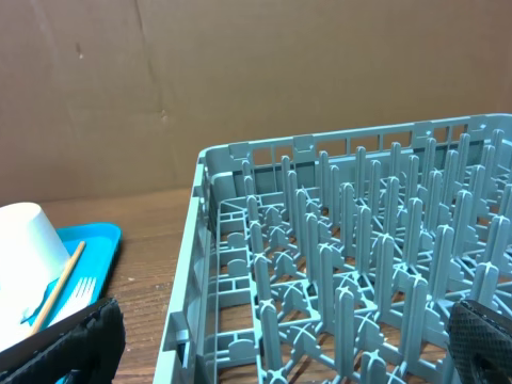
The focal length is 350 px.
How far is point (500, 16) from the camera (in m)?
0.56
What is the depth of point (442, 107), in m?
0.62
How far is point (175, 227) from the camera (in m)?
0.51
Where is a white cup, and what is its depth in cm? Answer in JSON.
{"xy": [27, 252], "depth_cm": 38.2}
